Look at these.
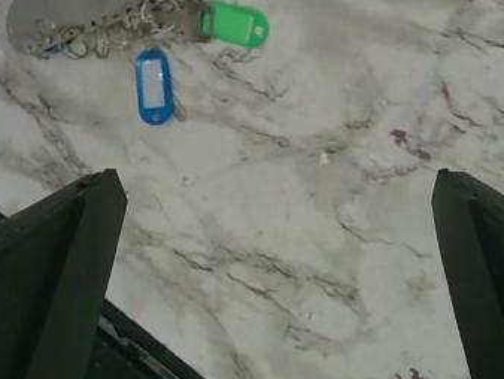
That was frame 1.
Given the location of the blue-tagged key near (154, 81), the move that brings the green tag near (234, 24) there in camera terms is 5.4 cm left, 3.2 cm down and 2.5 cm forward.
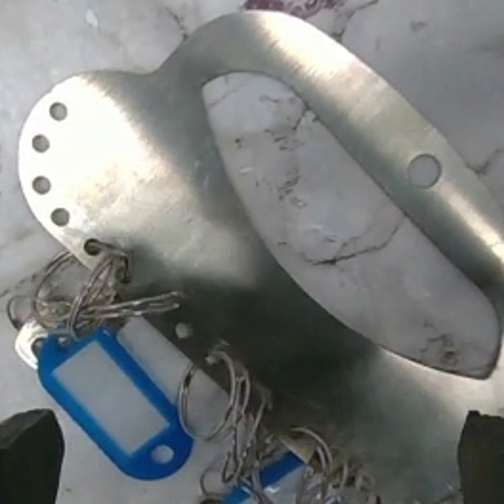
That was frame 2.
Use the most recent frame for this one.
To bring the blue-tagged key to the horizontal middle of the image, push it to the right.
